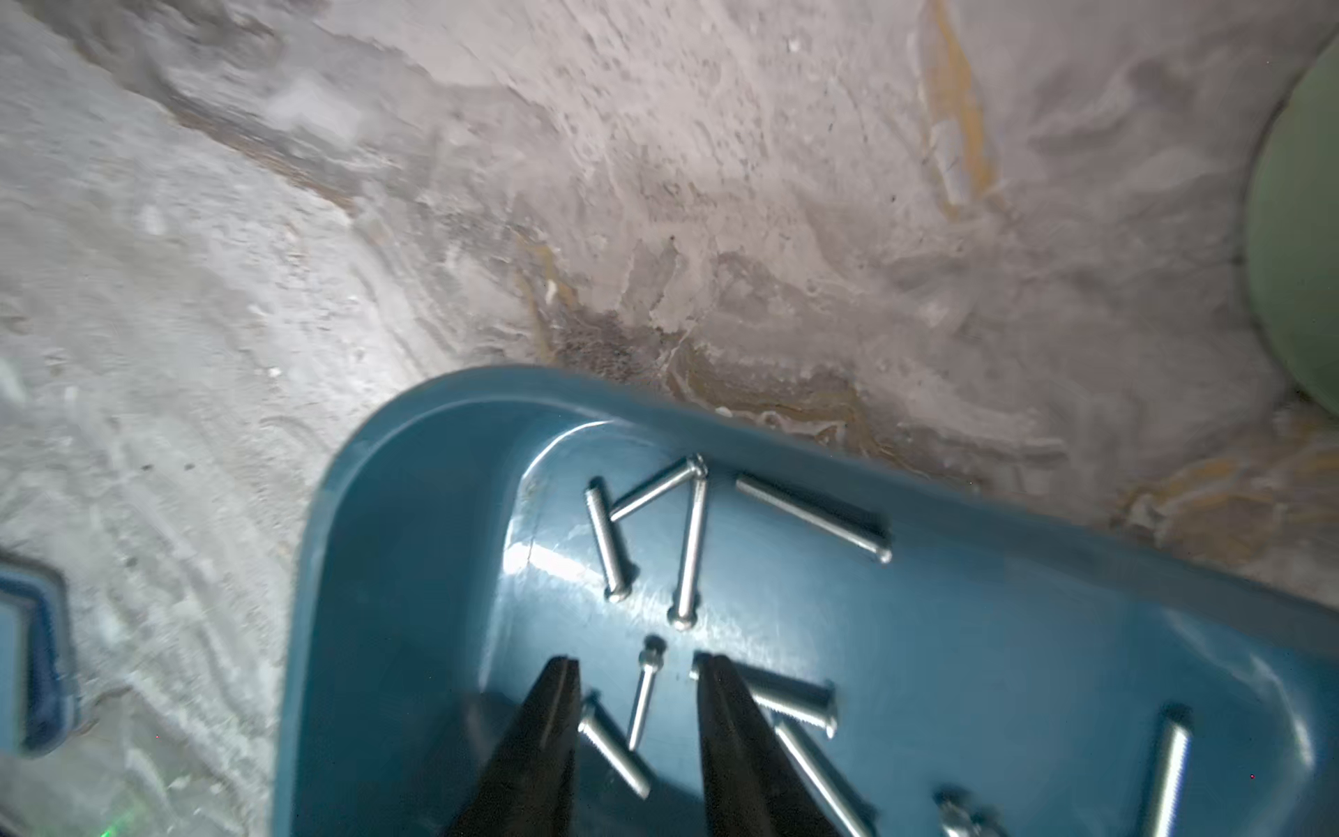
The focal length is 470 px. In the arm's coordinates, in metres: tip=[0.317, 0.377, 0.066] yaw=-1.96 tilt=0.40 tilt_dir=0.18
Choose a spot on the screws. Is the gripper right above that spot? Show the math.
Screws: pixel (644, 697)
Spot straight below the gripper: (682, 571)
Gap right in the image ≈ -0.012 m
Gap up in the image ≈ -0.041 m
Image right, in the arm's axes = (cos(yaw), sin(yaw)) = (cos(-1.96), sin(-1.96)) = (-0.379, -0.925)
Image up, in the arm's axes = (-sin(yaw), cos(yaw)) = (0.925, -0.379)
Move = gap right × image right + gap up × image up = -0.012 × (-0.379, -0.925) + (-0.041) × (0.925, -0.379) = (-0.033, 0.027) m
Goal = tip + move = (0.317, 0.377) + (-0.033, 0.027) = (0.284, 0.404) m
Distance to move = √((-0.033)² + 0.027²) = 0.043 m
Lined up (within 0.02 m)? 0.043 ≥ 0.02, so no
